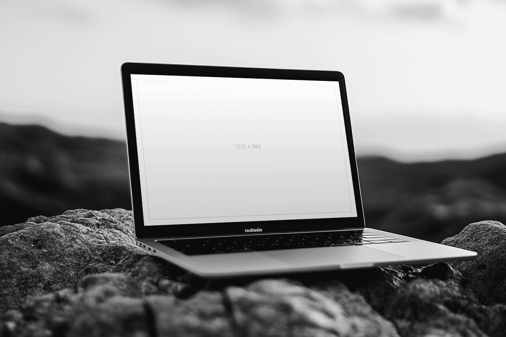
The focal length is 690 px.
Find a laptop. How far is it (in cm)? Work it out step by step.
Pixel: (250, 173)
Opposite edges: (126, 110), (473, 257)
Apparent size = sqrt((473 - 126)**2 + (257 - 110)**2) = 377 px
True size ~ 44.6 cm
Depth = focal length * true size / apparent size = 690 * 44.6 / 377 = 81.6 cm
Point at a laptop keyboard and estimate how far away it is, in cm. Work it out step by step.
Pixel: (275, 242)
Opposite edges: (160, 242), (404, 240)
Apparent size = sqrt((404 - 160)**2 + (242 - 240)**2) = 244 px
True size ~ 27.0 cm
Depth = focal length * true size / apparent size = 690 * 27.0 / 244 = 76.4 cm
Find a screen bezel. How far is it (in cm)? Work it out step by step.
Pixel: (230, 226)
Opposite edges: (127, 126), (357, 187)
Apparent size = sqrt((357 - 127)**2 + (187 - 126)**2) = 238 px
True size ~ 28.4 cm
Depth = focal length * true size / apparent size = 690 * 28.4 / 238 = 82.3 cm
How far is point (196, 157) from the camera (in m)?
0.81
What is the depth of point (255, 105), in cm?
85.6
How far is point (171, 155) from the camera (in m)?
0.80
